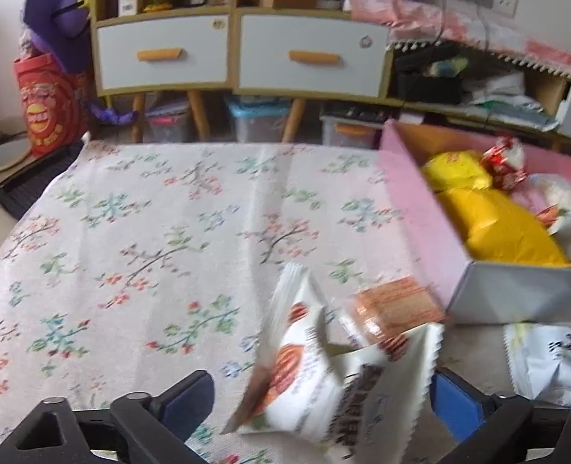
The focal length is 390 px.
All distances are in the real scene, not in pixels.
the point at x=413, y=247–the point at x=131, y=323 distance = 184 mm
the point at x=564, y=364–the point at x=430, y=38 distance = 898 mm
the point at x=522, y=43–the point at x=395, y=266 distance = 995 mm
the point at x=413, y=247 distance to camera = 250 mm
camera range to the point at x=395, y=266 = 240 mm
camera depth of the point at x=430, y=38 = 826 mm
